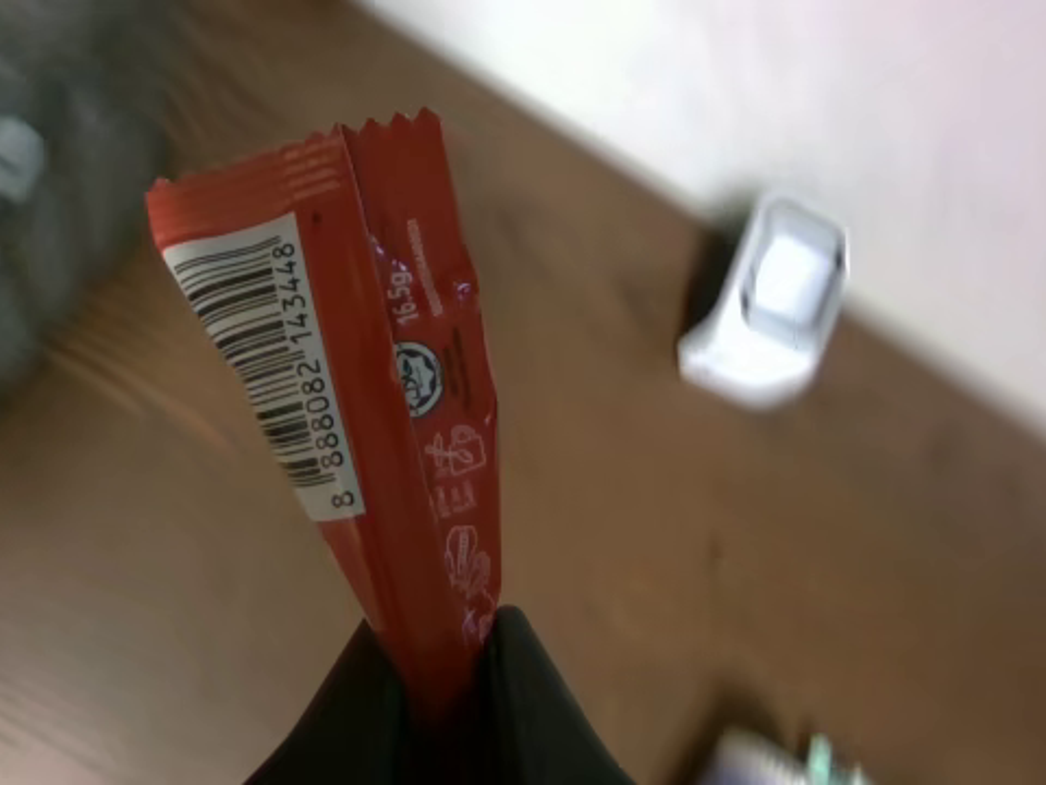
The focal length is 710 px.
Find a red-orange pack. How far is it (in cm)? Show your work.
Position in the image: (310, 240)
Edges: (289, 147), (424, 711)
Apparent span = √((424 − 289)² + (711 − 147)²) = 580 px
Real span ≈ 6.4 cm
Distance from the camera = focal length × real span / apparent span = 710 × 6.4 / 580 = 7.8 cm
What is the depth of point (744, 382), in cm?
54.2
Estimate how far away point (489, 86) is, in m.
0.563
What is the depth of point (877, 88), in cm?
44.9
